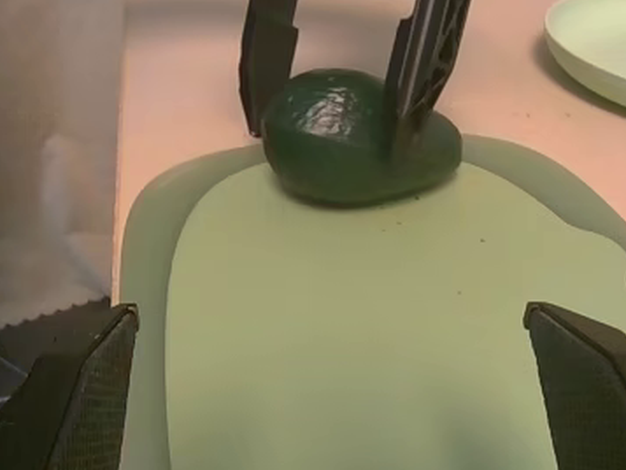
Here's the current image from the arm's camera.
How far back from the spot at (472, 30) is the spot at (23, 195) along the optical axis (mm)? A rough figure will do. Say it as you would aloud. five hundred sixty-six millimetres
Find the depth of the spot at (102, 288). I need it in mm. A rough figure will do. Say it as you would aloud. one thousand one hundred sixty-nine millimetres
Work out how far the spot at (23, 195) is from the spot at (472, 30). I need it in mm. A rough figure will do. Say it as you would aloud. seven hundred ninety-four millimetres
